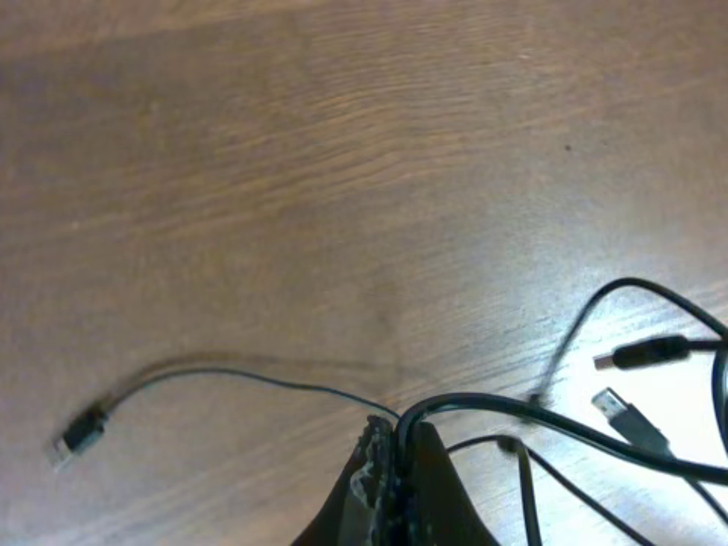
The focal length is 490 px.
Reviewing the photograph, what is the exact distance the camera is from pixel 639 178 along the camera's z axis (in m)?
0.331

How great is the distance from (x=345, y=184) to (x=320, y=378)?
0.118 meters

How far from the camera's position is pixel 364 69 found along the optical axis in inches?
11.23

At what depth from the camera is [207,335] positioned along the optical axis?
28.9cm

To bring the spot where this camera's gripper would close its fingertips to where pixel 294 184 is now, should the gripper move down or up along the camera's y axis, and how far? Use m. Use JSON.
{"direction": "up", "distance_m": 0.085}

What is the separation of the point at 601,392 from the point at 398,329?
16.7 centimetres

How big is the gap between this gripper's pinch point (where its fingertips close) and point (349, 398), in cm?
22.1

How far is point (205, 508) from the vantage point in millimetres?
303

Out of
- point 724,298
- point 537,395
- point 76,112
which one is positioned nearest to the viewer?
point 76,112

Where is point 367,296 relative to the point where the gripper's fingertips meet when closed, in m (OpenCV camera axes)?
(-0.005, -0.019, 0.209)

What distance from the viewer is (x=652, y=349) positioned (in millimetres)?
354

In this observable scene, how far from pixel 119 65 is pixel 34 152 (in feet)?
0.198

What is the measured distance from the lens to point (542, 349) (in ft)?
1.096

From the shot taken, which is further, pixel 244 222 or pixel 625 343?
pixel 625 343

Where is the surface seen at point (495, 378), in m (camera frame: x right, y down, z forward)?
(0.090, 0.072, 0.330)

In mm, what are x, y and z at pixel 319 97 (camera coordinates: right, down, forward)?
(-25, -99, 282)

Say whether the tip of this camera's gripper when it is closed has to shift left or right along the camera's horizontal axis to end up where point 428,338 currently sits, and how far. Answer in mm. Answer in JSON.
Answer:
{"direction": "right", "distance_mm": 34}

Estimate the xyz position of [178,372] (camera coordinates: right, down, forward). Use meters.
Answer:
(-0.104, 0.056, 0.289)

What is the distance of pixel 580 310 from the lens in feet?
1.102

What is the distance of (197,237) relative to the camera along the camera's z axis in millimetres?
281

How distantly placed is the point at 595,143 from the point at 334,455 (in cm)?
26.9

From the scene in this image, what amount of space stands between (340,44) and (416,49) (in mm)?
45

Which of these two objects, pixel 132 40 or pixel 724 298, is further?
pixel 724 298

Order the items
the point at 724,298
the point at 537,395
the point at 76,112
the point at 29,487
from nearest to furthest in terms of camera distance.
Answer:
the point at 76,112, the point at 29,487, the point at 537,395, the point at 724,298

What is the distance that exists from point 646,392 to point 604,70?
0.239m

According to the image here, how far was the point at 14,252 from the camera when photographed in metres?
0.265

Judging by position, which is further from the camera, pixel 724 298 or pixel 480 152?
pixel 724 298
